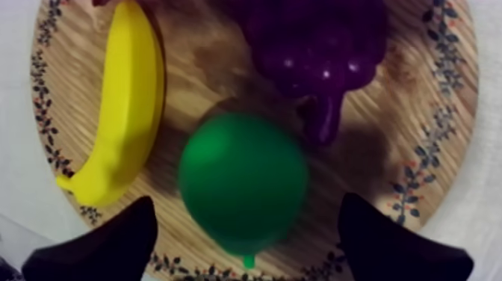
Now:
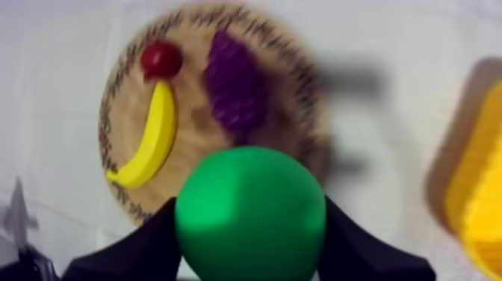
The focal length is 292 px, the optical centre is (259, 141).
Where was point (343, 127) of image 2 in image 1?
[488, 87]
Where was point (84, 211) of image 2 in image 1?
[44, 225]
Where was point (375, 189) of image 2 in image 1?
out of view
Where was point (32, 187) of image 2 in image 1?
out of view
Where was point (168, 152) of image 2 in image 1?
[153, 137]
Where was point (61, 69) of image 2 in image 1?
out of view
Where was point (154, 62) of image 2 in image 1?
out of view
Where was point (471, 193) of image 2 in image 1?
out of view
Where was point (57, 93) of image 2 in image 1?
out of view
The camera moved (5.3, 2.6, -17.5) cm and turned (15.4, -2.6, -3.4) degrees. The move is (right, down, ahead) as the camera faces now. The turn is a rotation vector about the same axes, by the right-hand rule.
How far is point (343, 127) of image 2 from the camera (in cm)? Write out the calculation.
In image 1: (488, 87)
Lens distortion: too large to triangulate
Depth by eye ≈ 30.3 cm
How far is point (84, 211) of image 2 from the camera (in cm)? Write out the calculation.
In image 1: (44, 225)
Lens distortion: too large to triangulate
Depth by eye ≈ 39.3 cm
